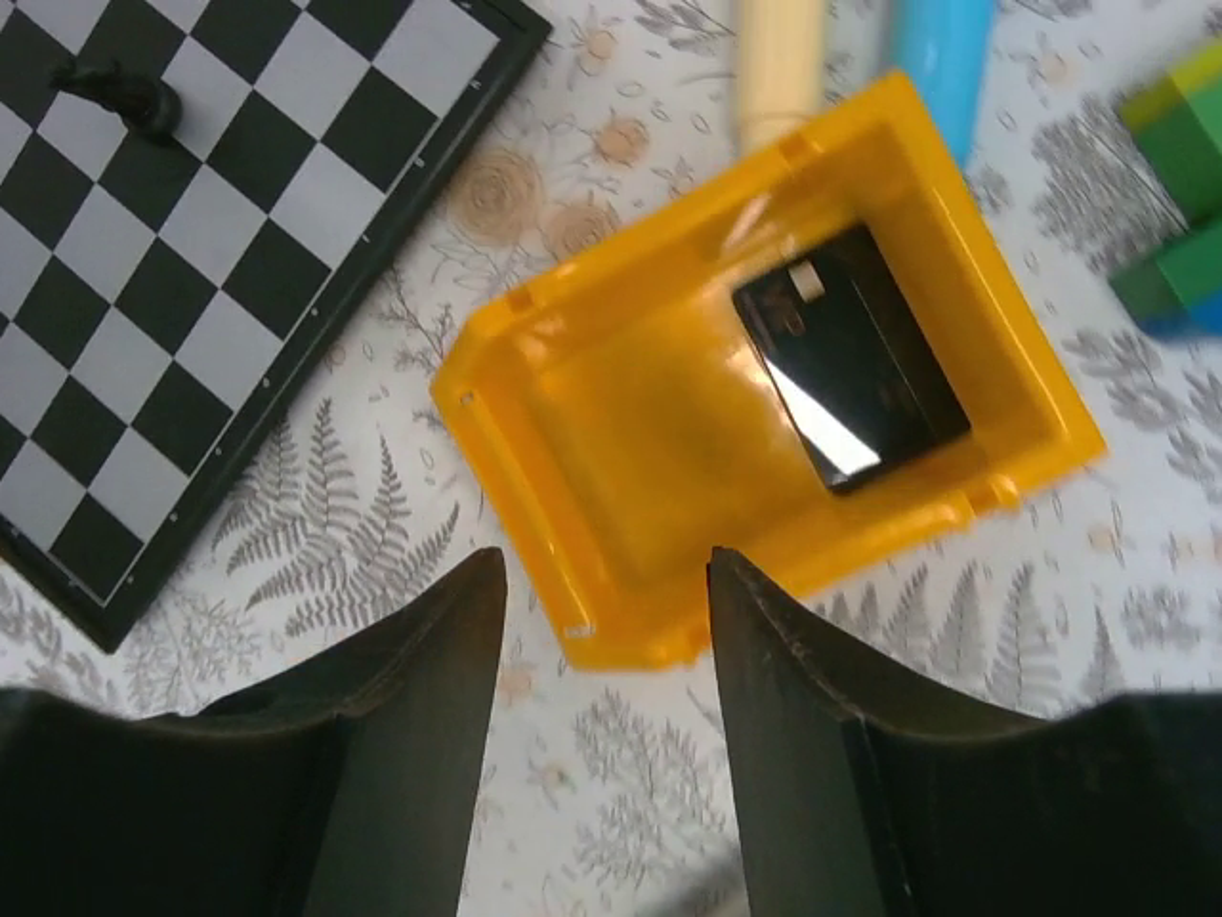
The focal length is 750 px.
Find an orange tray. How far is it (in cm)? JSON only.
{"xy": [608, 402], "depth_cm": 29.8}
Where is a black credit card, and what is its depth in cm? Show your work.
Location: (867, 396)
Edge pixels: (799, 259), (900, 462)
Apparent span = sqrt((900 - 799)^2 + (462 - 259)^2) = 227 px
True span ≈ 8.3 cm
Depth = focal length * true span / apparent span = 750 * 8.3 / 227 = 27.4 cm
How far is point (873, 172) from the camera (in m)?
0.226
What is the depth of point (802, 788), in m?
0.080
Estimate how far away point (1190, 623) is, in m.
0.270
